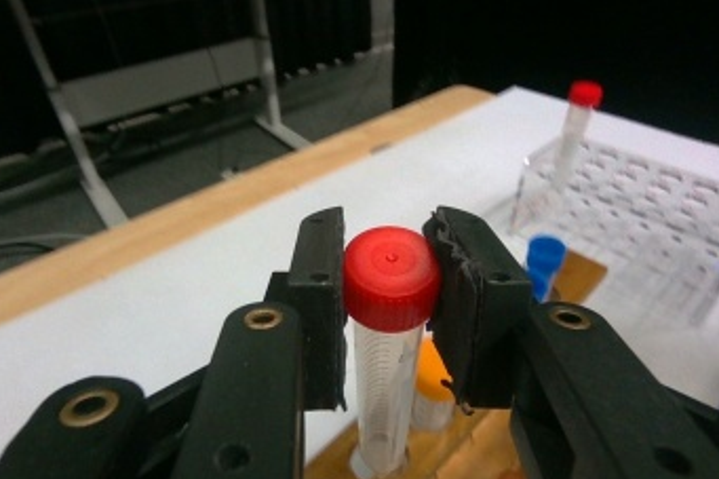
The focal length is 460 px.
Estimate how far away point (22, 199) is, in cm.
162.2
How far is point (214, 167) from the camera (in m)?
1.743
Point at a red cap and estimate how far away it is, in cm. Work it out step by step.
Location: (391, 269)
Endpoints: (392, 226), (392, 332)
Apparent size = 332 - 226 = 106 px
Actual size: about 2.1 cm
Depth = focal length * actual size / apparent size = 460 * 2.1 / 106 = 9.1 cm
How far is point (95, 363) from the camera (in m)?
0.312
